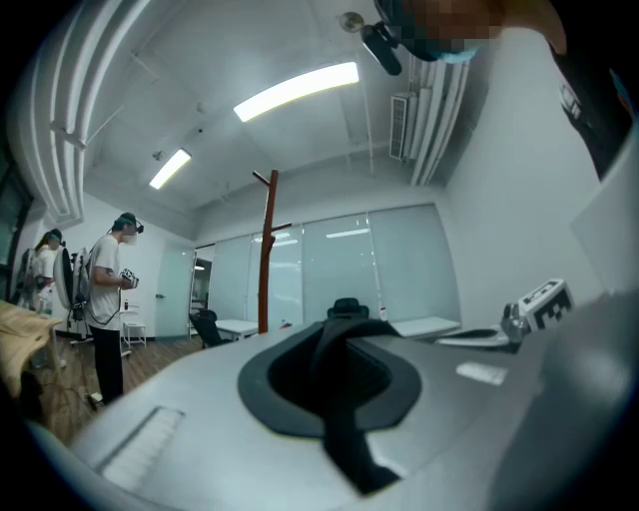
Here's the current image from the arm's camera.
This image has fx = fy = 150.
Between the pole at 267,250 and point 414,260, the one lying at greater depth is point 414,260.
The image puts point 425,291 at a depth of 1.8 meters.
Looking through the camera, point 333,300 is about 2.1 meters away.
